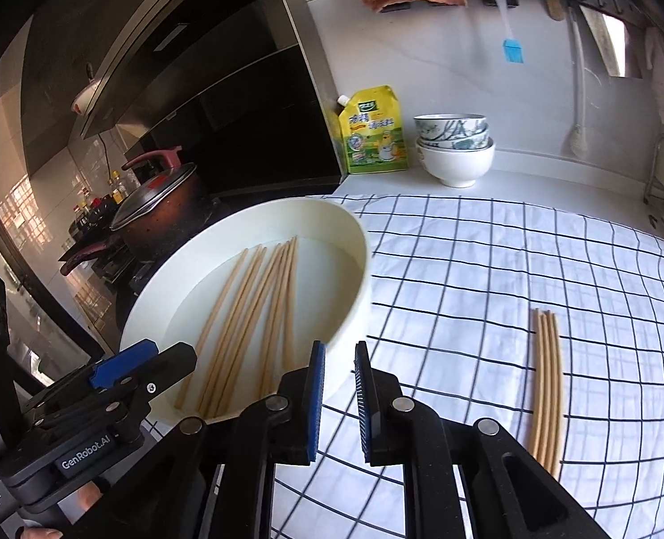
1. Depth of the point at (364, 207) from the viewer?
about 412 mm
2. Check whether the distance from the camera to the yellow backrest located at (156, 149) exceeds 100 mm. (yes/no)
I'd need a view that shows the yellow backrest, and this one doesn't.
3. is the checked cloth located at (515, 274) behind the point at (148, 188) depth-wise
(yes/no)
no
